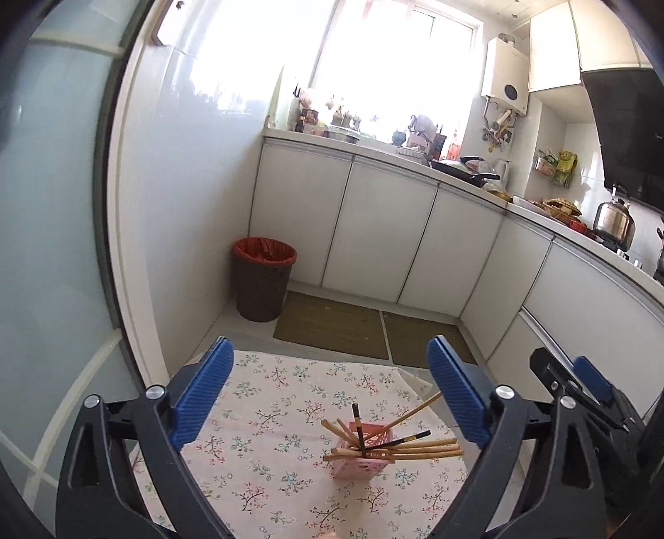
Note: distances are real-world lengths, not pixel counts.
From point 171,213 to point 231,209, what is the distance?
1.278ft

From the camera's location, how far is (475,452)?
0.622m

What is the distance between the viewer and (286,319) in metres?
1.111

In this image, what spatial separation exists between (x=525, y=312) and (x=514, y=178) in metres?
1.022

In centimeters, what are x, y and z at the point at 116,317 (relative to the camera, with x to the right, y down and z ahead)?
(-30.0, 6.4, 25.8)

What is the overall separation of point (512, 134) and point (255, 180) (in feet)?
5.717

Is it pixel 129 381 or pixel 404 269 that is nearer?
pixel 129 381

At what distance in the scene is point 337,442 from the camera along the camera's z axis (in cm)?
40.0

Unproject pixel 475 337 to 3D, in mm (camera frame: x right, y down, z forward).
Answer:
(725, 333, 1118)

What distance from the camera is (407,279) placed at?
4.059 feet

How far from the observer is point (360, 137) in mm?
1428

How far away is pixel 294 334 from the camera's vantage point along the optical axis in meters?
1.039

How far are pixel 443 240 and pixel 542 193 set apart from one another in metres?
0.883

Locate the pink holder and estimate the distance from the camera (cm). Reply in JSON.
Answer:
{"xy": [361, 467], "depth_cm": 30.3}

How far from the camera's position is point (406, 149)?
1395mm

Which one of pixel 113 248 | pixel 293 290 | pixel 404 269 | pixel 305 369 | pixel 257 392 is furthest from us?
pixel 293 290

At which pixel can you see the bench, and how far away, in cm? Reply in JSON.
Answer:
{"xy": [257, 398], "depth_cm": 44.7}

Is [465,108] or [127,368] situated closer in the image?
[127,368]

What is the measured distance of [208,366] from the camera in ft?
0.289
